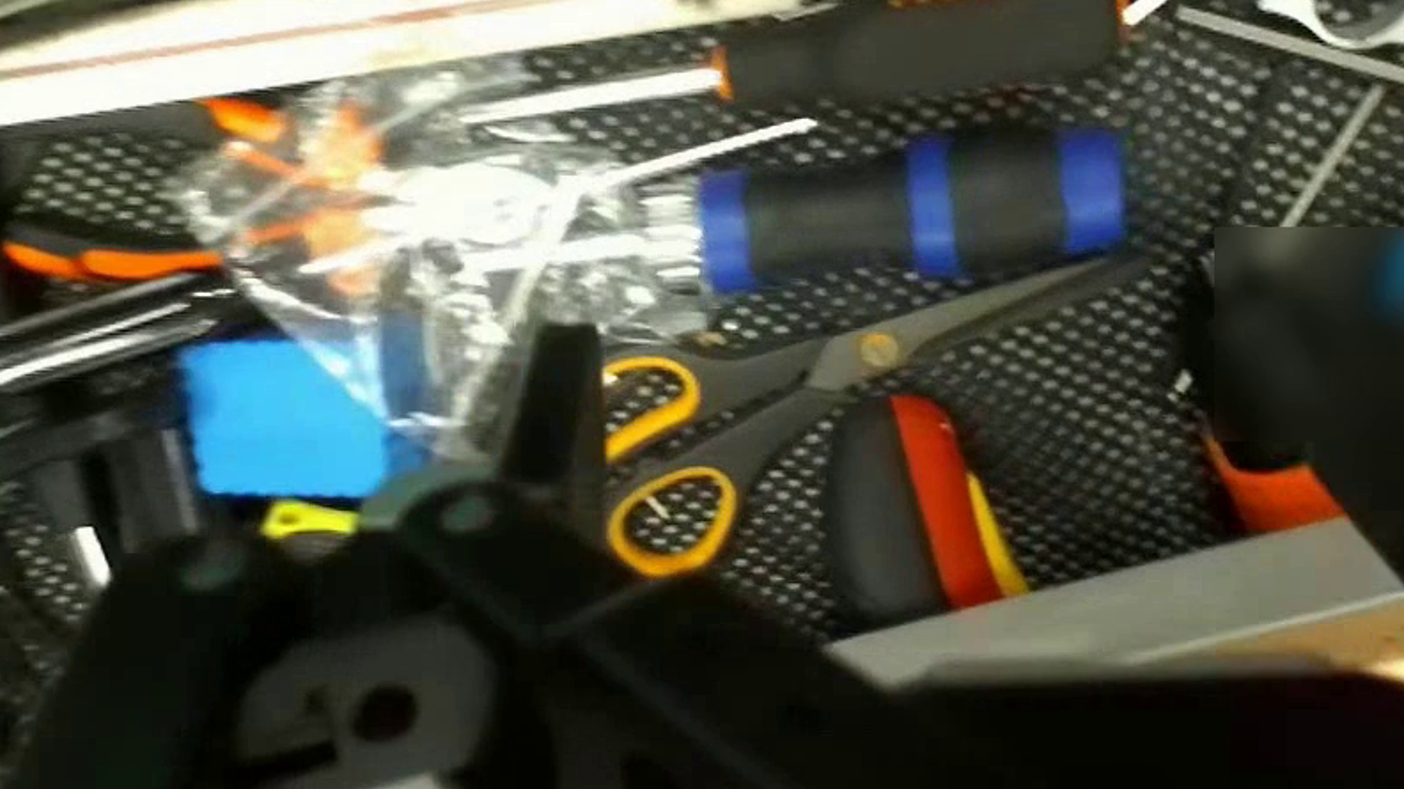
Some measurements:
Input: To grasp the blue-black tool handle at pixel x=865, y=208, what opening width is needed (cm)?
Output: 3.7 cm
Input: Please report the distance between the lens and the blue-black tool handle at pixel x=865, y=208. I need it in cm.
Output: 37.0 cm
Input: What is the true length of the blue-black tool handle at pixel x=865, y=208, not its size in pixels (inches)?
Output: 4.9 in
